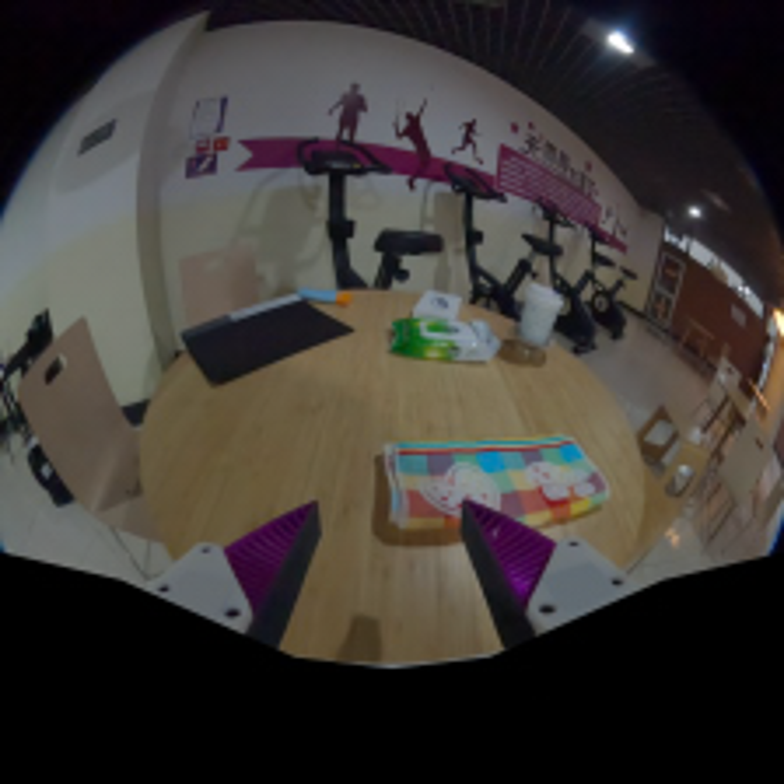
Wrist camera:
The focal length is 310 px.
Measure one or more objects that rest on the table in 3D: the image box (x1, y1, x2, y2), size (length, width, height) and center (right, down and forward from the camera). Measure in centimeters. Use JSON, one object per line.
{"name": "colorful checkered cloth", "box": [385, 438, 609, 528], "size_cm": [28.3, 12.5, 2.7], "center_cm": [13.6, 10.7, 33.7]}

